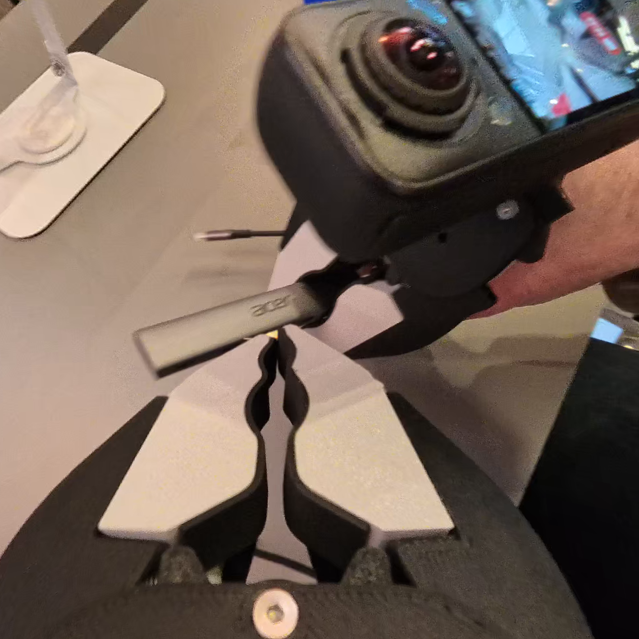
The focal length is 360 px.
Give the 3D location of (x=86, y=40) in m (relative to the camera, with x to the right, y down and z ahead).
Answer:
(-0.287, -0.335, 0.454)

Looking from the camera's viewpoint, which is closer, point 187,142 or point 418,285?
point 418,285

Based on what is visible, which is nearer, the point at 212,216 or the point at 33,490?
the point at 33,490

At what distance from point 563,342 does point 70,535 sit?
302 millimetres

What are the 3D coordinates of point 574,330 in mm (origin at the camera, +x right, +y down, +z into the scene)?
(174, 11, 276)

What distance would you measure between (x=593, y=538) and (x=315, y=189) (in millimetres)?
334

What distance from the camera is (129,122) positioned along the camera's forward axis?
385mm

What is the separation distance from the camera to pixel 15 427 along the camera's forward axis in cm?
25.4

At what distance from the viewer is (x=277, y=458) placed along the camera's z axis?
9.52 inches

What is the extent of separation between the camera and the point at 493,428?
0.813 ft

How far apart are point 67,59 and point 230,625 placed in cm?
53.3

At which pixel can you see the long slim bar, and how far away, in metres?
(220, 327), 0.146 metres

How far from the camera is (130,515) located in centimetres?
5.8

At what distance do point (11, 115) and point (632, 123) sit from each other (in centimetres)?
54.5

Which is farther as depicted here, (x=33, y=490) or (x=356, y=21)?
(x=33, y=490)

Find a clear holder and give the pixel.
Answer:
[56,149]

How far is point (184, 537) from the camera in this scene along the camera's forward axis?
0.056 m

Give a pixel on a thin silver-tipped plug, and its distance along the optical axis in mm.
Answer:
(215, 236), 307 mm

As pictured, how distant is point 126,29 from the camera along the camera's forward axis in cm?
45.7

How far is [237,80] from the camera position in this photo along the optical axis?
0.406 m
